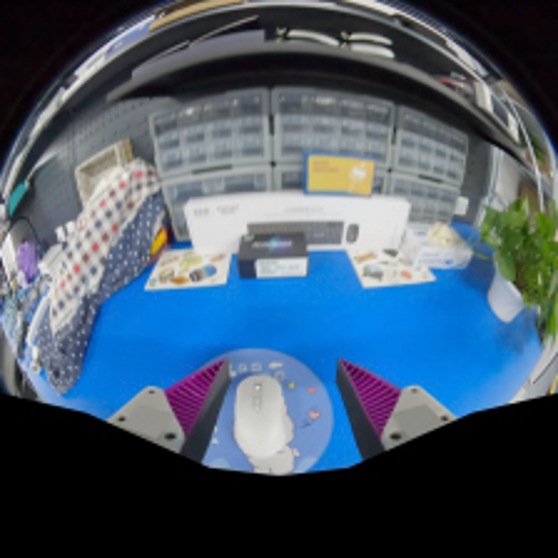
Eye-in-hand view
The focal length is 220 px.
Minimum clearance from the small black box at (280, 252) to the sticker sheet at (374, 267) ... 4 inches
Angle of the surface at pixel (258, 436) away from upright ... 79 degrees
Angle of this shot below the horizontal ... 43 degrees
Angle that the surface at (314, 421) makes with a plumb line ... 89 degrees
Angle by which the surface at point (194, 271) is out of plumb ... 88 degrees
